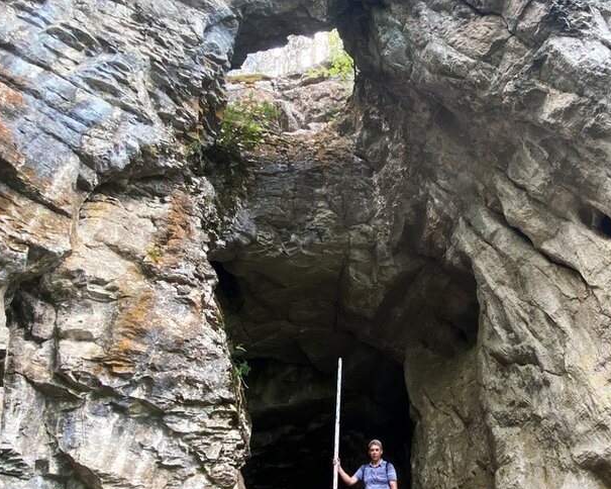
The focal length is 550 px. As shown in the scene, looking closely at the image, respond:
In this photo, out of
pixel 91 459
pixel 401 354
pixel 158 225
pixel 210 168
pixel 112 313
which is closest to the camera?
pixel 91 459

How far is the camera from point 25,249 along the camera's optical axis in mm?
6968

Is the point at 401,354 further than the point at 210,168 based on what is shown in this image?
Yes

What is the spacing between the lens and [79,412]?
22.0 feet

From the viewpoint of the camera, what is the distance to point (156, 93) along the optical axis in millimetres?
9988

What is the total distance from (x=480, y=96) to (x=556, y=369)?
16.4ft

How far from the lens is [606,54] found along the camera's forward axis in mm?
8312

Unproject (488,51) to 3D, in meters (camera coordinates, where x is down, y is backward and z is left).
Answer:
(-3.36, -9.82, -3.27)

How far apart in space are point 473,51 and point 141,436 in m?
8.35

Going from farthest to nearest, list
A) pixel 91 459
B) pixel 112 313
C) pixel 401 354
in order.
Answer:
1. pixel 401 354
2. pixel 112 313
3. pixel 91 459

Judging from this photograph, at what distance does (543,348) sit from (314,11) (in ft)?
27.2

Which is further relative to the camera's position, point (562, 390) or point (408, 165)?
point (408, 165)

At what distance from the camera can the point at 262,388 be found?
1471 centimetres

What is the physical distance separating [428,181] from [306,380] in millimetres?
6490

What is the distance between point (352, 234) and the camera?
12566 millimetres

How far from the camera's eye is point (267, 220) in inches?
494

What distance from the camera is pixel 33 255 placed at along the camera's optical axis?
23.3 feet

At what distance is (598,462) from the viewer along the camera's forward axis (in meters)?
6.74

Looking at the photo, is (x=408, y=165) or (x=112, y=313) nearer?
(x=112, y=313)

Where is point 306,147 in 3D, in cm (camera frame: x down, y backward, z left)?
(-216, -1308, -11)

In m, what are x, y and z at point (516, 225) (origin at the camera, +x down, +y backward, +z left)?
(-0.34, -9.82, -3.93)

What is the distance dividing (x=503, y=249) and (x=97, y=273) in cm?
684

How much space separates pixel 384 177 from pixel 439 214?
5.52 feet
